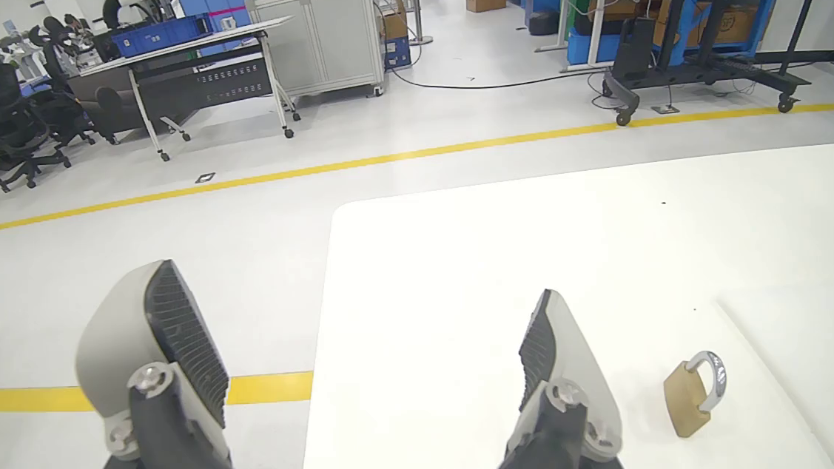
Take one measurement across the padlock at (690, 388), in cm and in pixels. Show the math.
Real size ≈ 3.7 cm
Edge pixels: (672, 373), (713, 409)
Size in the image = √((713 - 672)² + (409 - 373)²) = 55 px
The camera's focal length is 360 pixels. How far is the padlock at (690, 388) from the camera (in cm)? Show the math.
Depth = focal length · real size / size in the image = 360 · 3.7 / 55 = 24.2 cm
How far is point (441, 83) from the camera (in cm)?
302.7
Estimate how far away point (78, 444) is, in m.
1.171
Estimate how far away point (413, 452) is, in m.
0.267
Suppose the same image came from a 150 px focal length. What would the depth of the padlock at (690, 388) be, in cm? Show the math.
Depth = focal length · real size / size in the image = 150 · 3.7 / 55 = 10.1 cm
